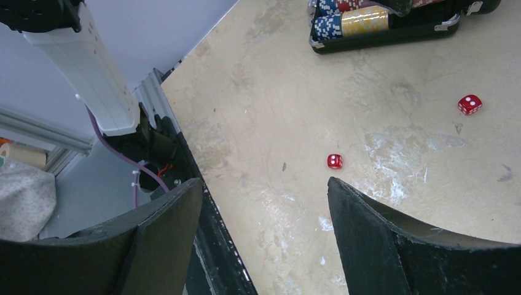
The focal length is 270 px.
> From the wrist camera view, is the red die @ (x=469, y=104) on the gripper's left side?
Nope.
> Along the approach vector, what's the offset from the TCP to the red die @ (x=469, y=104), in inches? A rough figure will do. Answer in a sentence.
The forward distance from the fingertips along the tool axis to the red die @ (x=469, y=104) is 7 inches.
